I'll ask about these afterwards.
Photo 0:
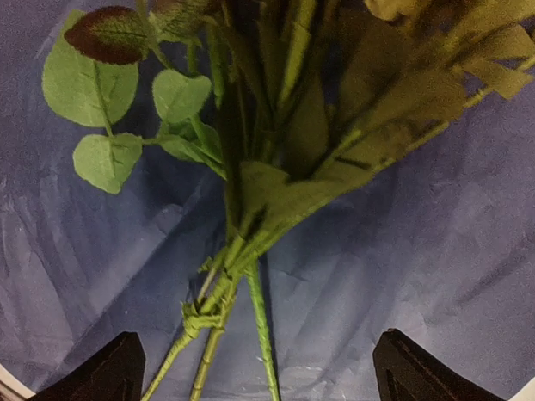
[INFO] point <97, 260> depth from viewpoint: 6.1 inches
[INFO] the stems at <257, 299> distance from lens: 5.8 inches
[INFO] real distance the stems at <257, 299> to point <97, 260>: 3.8 inches
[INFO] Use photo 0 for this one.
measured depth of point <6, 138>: 5.6 inches
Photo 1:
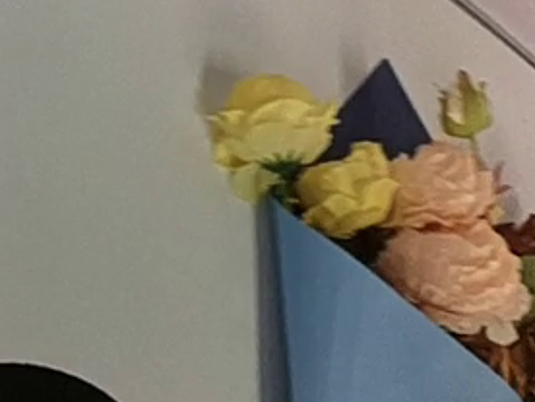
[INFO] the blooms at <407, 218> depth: 12.0 inches
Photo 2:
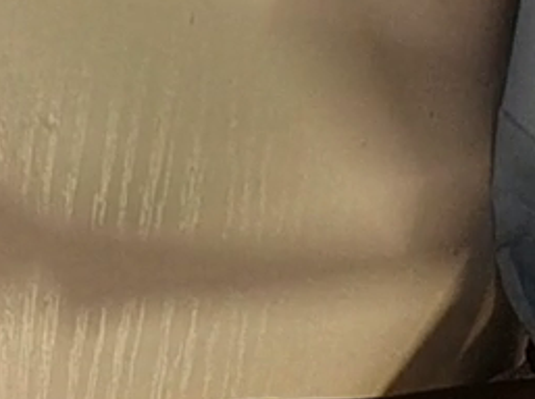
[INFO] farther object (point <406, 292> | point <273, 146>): point <406, 292>
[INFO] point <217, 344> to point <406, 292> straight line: 2.5 inches
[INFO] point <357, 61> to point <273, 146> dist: 1.1 inches
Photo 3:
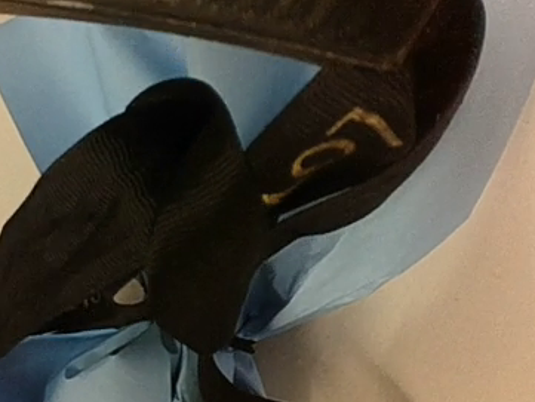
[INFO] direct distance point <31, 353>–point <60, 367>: 0.4 inches
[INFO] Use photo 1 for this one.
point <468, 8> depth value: 22.9 inches
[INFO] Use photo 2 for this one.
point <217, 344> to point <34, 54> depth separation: 1.9 inches
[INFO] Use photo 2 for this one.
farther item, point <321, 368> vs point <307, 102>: point <321, 368>
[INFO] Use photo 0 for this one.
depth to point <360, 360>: 6.0 inches
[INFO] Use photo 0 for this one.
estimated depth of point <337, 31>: 4.0 inches
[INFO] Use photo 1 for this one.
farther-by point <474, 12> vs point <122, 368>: 14.0 inches
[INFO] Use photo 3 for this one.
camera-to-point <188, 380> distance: 5.9 inches
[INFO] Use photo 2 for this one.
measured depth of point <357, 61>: 5.9 inches
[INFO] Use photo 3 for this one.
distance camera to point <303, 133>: 2.7 inches
